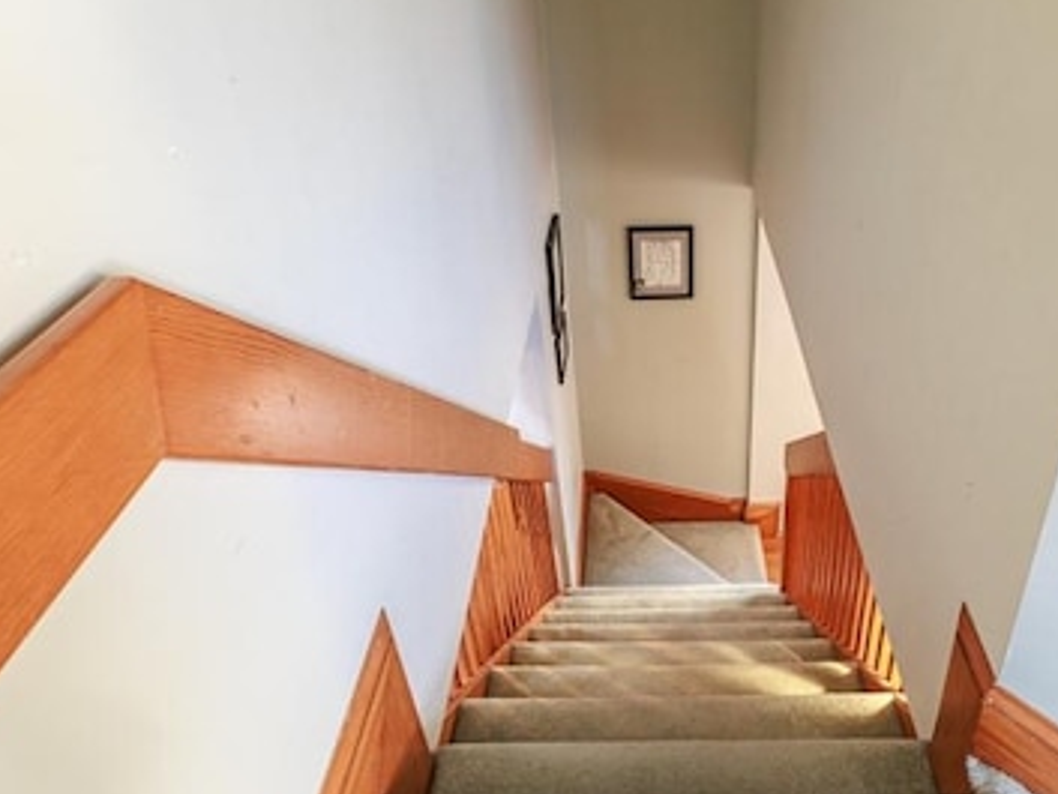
Length of the straight line joining the stair riser at x=672, y=681 and the carpeted stair step at x=681, y=771?
a) 0.7m
b) 0.3m
c) 0.1m
d) 0.2m
=> a) 0.7m
How much more depth does the stair riser at x=672, y=681 have than the carpeted stair step at x=681, y=771?
a) 0.7m
b) 1.3m
c) 0.2m
d) 0.4m
=> a) 0.7m
Depth reading at the point at x=678, y=13?
a) 6.3m
b) 3.3m
c) 12.0m
d) 22.7m
=> b) 3.3m
Distance of the point at x=1056, y=765 from the lens?
a) 2.6m
b) 1.3m
c) 1.9m
=> b) 1.3m
Tell me if the point at x=567, y=10 is farther away than the point at x=16, y=52.
a) Yes
b) No
=> a) Yes
